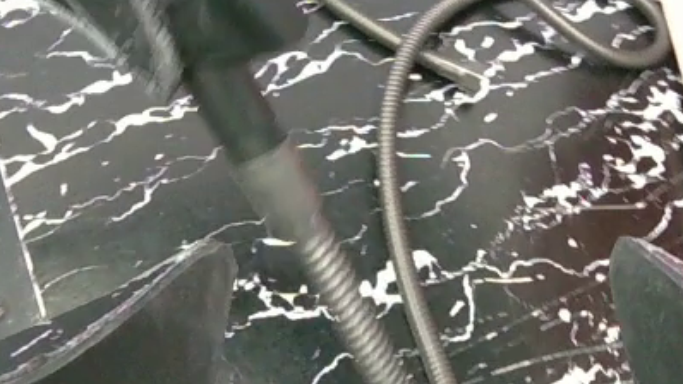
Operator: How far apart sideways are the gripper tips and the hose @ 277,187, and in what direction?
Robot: Probably 4.3 centimetres to the left.
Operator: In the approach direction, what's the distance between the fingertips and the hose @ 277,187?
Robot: 4.6 centimetres from the fingertips.
